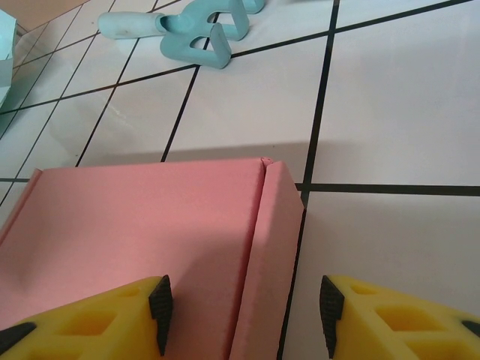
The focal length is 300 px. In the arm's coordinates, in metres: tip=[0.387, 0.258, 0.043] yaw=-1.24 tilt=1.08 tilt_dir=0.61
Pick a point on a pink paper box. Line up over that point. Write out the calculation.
Pink paper box: pixel (87, 232)
Going straight down, the gripper lands at: (246, 292)
Gap right in the image ≈ -0.072 m
Gap up in the image ≈ 0.030 m
Image right, in the arm's axes = (cos(yaw), sin(yaw)) = (cos(-1.24), sin(-1.24)) = (0.325, -0.946)
Image up, in the arm's axes = (-sin(yaw), cos(yaw)) = (0.946, 0.325)
Move = gap right × image right + gap up × image up = -0.072 × (0.325, -0.946) + 0.030 × (0.946, 0.325) = (0.005, 0.078) m
Target = tip + move = (0.387, 0.258) + (0.005, 0.078) = (0.392, 0.336) m
Distance to move = √(0.005² + 0.078²) = 0.078 m
Lined up before moving (within 0.02 m)? 0.078 ≥ 0.02, so no
